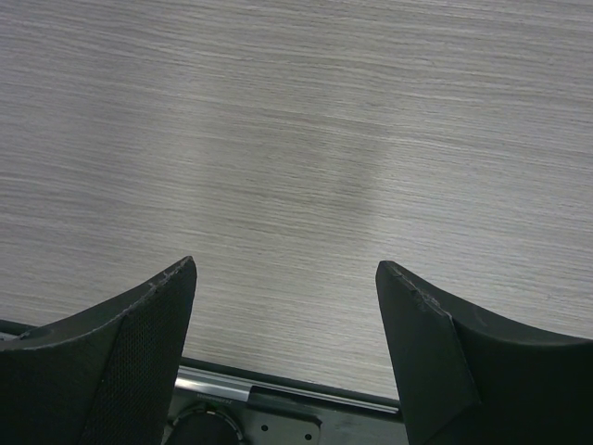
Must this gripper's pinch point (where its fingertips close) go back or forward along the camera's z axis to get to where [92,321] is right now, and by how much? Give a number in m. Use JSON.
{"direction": "back", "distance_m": 0.065}

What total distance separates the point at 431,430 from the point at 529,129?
0.888 ft

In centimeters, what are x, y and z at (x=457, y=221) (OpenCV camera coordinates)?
(13.0, -0.3, 29.6)

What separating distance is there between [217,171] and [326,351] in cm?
18.3

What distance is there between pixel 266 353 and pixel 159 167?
7.41 inches

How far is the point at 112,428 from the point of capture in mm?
79

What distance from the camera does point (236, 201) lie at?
1.015 ft

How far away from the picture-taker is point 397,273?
0.126 m

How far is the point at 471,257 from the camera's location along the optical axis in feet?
0.979

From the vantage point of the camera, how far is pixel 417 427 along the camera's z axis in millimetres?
104

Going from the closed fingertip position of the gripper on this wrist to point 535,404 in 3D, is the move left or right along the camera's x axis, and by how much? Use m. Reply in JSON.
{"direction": "right", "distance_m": 0.041}

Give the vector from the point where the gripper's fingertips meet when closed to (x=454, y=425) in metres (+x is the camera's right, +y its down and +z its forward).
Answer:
(0.039, 0.027, -0.068)

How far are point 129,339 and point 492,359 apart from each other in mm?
79

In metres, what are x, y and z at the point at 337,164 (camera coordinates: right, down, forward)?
(0.033, -0.049, 0.298)

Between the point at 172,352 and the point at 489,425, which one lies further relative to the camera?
the point at 172,352

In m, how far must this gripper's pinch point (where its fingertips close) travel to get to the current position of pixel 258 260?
0.168

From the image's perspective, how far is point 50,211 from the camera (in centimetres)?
32.5

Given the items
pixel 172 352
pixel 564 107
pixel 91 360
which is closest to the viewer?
pixel 91 360

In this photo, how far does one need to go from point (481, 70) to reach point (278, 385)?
315 millimetres

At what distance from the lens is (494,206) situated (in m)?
0.292

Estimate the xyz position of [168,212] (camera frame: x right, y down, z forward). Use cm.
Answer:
(-11.2, -1.0, 31.6)

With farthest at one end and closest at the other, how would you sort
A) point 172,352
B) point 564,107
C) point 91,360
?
point 564,107, point 172,352, point 91,360

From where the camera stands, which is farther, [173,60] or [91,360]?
[173,60]

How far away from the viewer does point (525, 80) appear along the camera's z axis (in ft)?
0.910

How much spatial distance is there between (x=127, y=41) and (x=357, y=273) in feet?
0.895

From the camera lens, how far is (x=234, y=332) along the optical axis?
0.325m

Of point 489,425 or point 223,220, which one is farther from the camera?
point 223,220
